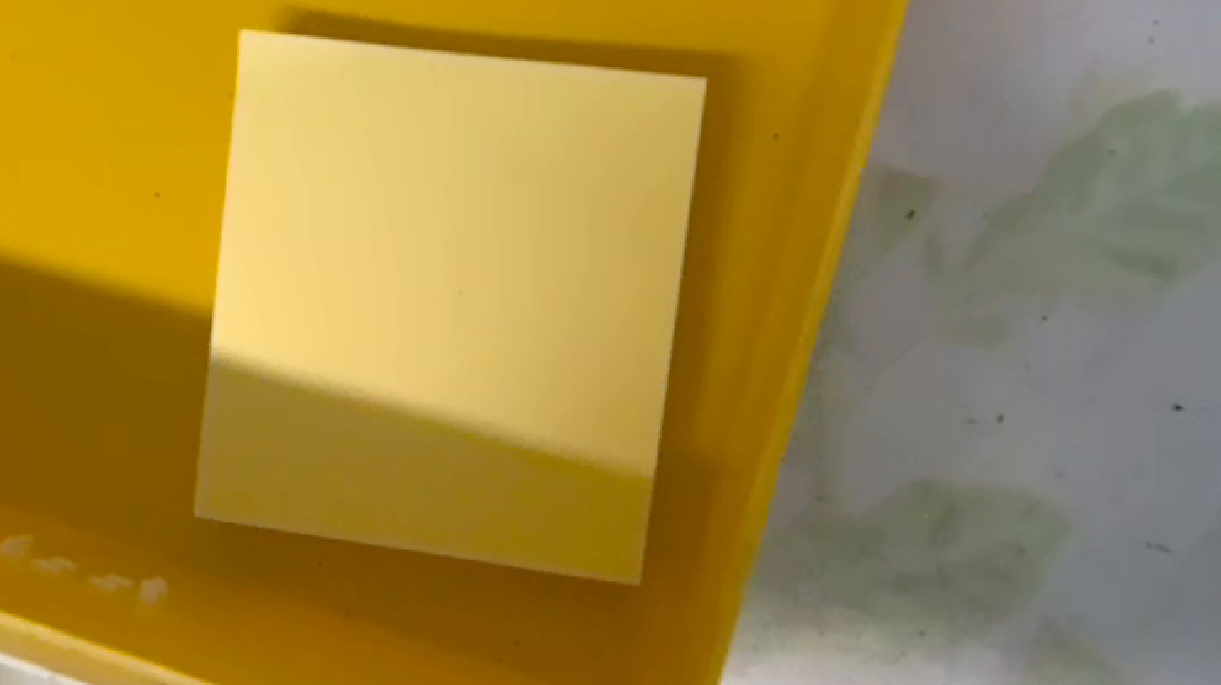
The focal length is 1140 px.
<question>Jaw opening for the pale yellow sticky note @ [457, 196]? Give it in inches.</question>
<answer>3.0 inches, roughly.</answer>
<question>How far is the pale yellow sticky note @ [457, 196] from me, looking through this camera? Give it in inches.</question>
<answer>7.4 inches.</answer>
